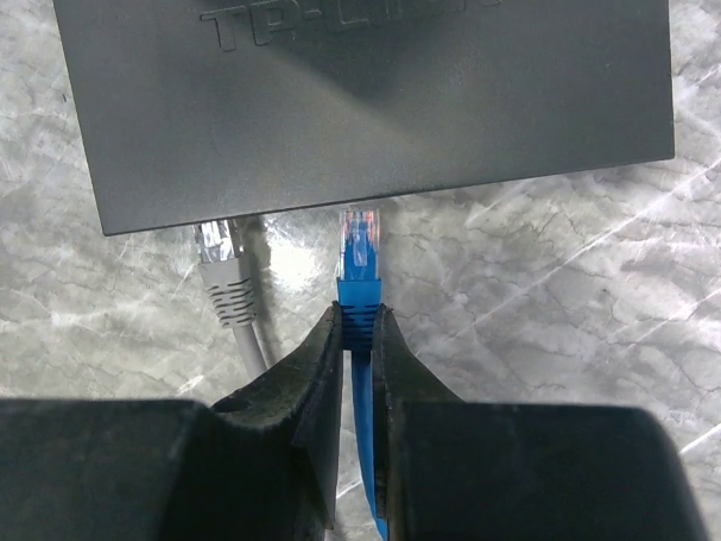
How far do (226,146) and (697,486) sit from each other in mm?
188

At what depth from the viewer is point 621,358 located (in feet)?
0.496

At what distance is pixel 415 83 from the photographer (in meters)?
0.120

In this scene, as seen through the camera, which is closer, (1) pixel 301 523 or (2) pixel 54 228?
(1) pixel 301 523

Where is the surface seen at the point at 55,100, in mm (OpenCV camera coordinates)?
(-102, -57, 158)

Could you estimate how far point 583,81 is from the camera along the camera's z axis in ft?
0.380

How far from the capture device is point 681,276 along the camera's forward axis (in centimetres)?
14.5

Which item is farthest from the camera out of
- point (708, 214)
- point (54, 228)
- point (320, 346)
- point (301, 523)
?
point (54, 228)

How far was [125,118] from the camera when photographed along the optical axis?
0.130 m

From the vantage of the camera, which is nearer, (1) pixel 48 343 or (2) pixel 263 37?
(2) pixel 263 37

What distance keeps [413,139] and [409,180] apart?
0.035ft

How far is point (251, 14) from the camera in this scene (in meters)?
0.122

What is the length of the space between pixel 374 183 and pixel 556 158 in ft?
0.158

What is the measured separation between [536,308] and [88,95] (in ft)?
0.485

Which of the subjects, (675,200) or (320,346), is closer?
(320,346)

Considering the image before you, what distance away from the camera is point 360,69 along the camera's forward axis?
121mm

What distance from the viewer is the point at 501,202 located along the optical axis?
147 millimetres

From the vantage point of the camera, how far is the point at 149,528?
3.0cm

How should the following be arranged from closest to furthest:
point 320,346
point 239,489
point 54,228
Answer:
point 239,489 < point 320,346 < point 54,228

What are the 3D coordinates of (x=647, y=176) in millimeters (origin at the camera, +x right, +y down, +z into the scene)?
(89, -29, 141)

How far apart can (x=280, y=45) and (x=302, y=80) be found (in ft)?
0.034

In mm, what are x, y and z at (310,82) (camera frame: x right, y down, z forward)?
(-13, -50, 123)
